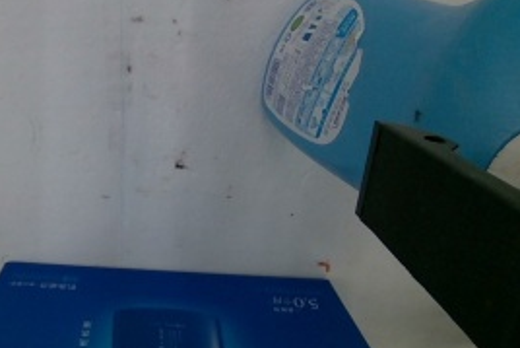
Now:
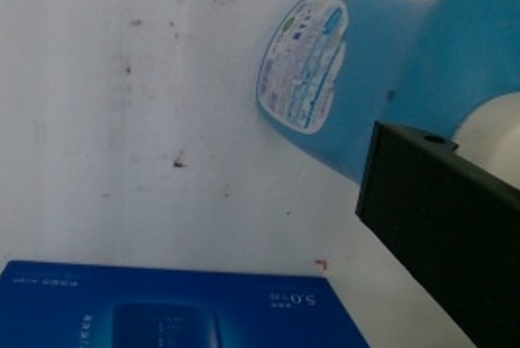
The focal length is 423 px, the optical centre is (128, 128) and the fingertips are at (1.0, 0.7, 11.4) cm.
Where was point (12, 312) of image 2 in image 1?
[10, 316]
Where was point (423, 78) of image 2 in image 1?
[454, 98]
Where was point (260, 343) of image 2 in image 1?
out of view
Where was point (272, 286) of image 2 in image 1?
[274, 289]
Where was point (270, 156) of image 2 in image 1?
[274, 157]
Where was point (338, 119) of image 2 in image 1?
[354, 133]
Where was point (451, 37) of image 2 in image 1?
[485, 55]
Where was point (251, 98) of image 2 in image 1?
[256, 98]
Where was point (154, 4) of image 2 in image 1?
[156, 0]
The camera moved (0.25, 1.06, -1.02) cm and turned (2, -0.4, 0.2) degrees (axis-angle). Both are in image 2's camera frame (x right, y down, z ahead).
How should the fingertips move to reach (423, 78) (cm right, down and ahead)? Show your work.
Same point in image 1: (454, 98)
Lens distortion: small
With the camera's turn undone = (454, 98) rotated by (-2, 0.4, -0.2) degrees = (458, 112)
Shift in x = 458 - 423 = 35 px
Pixels from centre = 458 - 128 = 330 px
Depth = (focal length * move right - pixels from centre * move ahead) / shift = (423 * 0.25 - 330 * (-1.02)) / 35 = (105.75 - (-336.6)) / 35 = 442.35 / 35 = 12.6 cm
Right of the camera = (x - centre x) * depth / focal length = (423 - 128) * 12.6 / 423 = 8.8 cm
Down from the camera = (y - centre y) * depth / focal length = (78 - 128) * 12.6 / 423 = -1.5 cm
Offset = (right, down, depth) - fingertips = (8.8, -1.5, 12.6) - (1.0, 0.7, 11.4) = (7.8, -2.2, 1.2) cm
Would closing now pinch that exact spot? no
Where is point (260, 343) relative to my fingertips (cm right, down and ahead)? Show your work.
Same point in image 1: out of view, so can't triangulate
Estimated depth ≈ 25.7 cm
Right of the camera = (x - centre x) * depth / focal length = (260 - 128) * 25.7 / 423 = 8.0 cm
Down from the camera = (y - centre y) * depth / focal length = (343 - 128) * 25.7 / 423 = 13.1 cm
Offset = (right, down, depth) - fingertips = (8.0, 13.1, 25.7) - (1.0, 0.7, 11.4) = (7.0, 12.4, 14.3) cm
Would closing now pinch that exact spot? no
